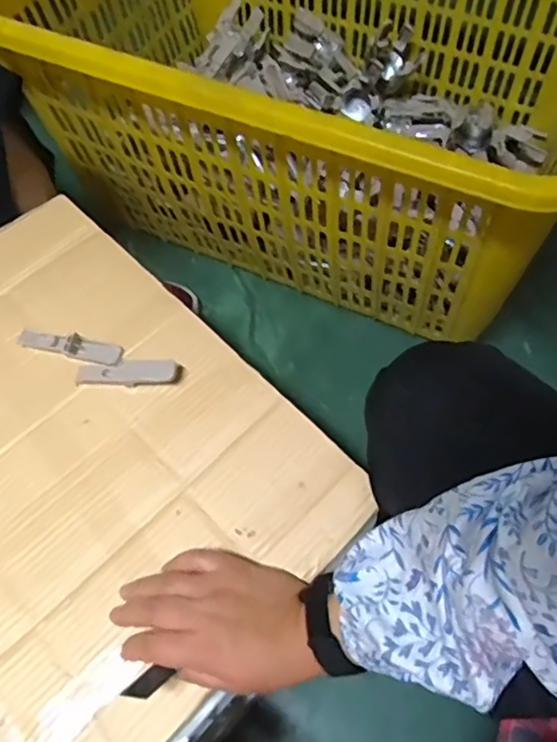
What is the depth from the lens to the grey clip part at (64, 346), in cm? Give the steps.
Edge pixels: (21, 333), (122, 358)
True span across the line of sight ≈ 10.1 cm
Span in the image = √((122 − 21)² + (358 − 333)²) = 104 px
Focal length ≈ 580 px
Depth = focal length × true span ÷ span in the image = 580 × 10.1 ÷ 104 = 56.3 cm
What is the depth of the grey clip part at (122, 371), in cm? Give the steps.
Edge pixels: (77, 373), (181, 373)
True span across the line of sight ≈ 9.7 cm
Span in the image = 181 − 77 = 104 px
Depth = focal length × true span ÷ span in the image = 580 × 9.7 ÷ 104 = 54.1 cm
